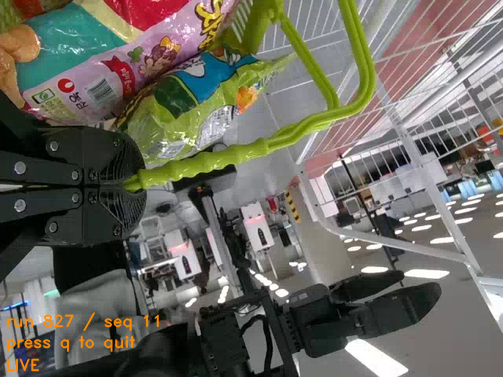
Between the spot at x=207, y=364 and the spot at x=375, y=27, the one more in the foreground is the spot at x=375, y=27.
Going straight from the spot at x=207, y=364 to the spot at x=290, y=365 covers 91 mm.
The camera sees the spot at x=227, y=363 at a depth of 338 mm.
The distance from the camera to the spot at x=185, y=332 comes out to 355 mm.
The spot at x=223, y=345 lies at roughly 343 mm from the camera.
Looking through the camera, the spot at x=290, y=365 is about 329 mm away.
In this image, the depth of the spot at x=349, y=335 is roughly 299 mm.
